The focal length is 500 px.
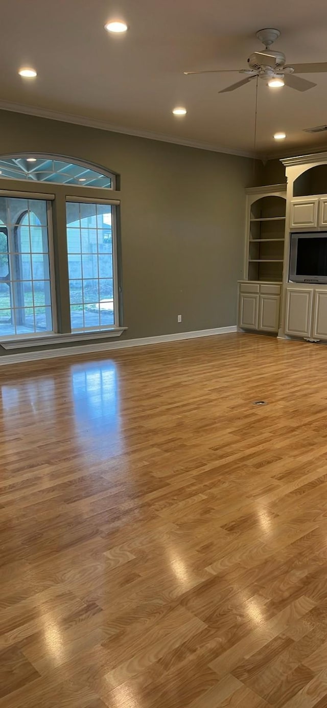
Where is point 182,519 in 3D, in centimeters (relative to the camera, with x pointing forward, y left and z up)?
(243, -9, -80)

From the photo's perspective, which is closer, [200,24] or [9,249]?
[200,24]

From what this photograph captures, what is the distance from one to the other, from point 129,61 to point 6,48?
100 cm

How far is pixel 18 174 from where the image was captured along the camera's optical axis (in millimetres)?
5793

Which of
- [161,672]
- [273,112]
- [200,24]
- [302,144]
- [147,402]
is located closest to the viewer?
[161,672]

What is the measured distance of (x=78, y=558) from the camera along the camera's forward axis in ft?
6.93

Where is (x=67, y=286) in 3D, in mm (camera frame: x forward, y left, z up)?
(6352, 1227, 859)

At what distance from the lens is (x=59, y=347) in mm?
6426

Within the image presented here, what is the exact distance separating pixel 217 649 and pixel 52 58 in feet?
14.5

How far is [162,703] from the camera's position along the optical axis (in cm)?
142

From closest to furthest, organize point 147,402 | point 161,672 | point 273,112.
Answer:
1. point 161,672
2. point 147,402
3. point 273,112

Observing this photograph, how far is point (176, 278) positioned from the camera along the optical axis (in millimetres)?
7562

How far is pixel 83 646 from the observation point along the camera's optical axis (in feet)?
5.35

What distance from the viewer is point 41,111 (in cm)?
571

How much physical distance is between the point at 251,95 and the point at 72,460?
406 centimetres

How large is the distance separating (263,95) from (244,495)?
164 inches

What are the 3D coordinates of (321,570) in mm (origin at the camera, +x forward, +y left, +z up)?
(2035, -643, -882)

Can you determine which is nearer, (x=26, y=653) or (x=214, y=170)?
(x=26, y=653)

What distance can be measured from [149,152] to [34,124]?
1760 millimetres

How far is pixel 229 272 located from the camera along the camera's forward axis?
8.40 metres

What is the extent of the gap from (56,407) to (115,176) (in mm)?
3764

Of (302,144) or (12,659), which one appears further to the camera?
(302,144)

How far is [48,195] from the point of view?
6.00 metres
